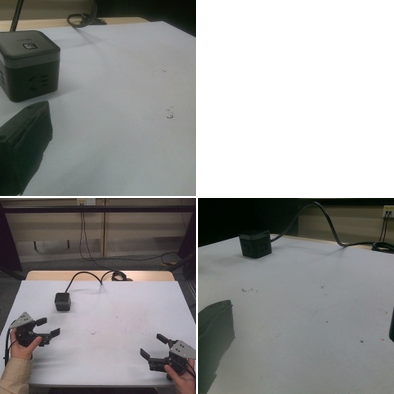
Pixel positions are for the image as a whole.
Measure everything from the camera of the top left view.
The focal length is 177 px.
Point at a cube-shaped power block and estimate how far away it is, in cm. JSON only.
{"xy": [24, 64], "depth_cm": 17.5}
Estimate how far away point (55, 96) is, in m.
0.218
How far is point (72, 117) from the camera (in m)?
0.199
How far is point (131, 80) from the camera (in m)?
0.288
